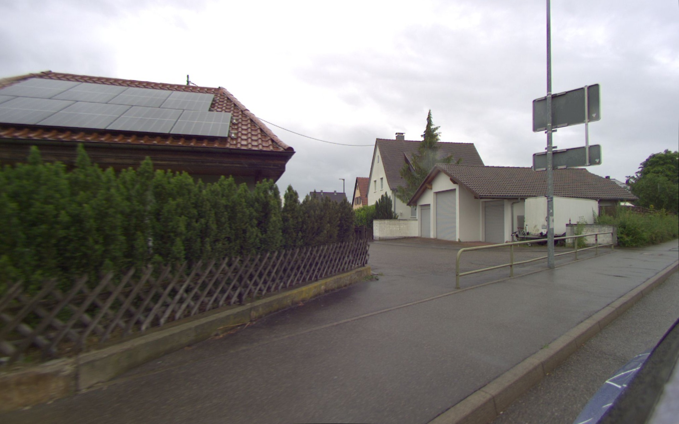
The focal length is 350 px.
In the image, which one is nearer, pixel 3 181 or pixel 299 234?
pixel 3 181

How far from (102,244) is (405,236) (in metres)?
26.7

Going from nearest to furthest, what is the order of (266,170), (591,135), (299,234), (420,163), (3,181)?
(3,181) → (299,234) → (266,170) → (591,135) → (420,163)

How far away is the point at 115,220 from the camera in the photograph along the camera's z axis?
3219mm

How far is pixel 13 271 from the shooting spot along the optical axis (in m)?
2.69

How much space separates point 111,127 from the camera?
639cm

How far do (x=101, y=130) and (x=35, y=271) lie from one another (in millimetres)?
4296

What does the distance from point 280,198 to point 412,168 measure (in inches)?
1230

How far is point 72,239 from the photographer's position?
308 cm

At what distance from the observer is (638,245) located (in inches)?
631

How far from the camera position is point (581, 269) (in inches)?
345

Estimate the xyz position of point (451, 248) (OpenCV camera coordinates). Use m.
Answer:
(5.75, 1.96, 17.38)

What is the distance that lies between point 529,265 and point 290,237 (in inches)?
299

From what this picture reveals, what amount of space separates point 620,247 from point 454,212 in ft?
31.2

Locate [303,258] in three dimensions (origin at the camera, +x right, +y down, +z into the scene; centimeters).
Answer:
(-51, 78, 570)

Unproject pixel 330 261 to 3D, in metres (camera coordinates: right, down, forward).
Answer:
(-0.09, 1.03, 7.03)

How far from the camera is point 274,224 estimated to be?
17.0 ft

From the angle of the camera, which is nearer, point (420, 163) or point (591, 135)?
point (591, 135)

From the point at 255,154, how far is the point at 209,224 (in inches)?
105

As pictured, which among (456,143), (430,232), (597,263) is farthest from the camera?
(456,143)

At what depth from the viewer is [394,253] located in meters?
15.0

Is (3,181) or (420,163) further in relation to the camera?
(420,163)

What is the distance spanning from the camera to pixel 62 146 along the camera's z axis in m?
5.94
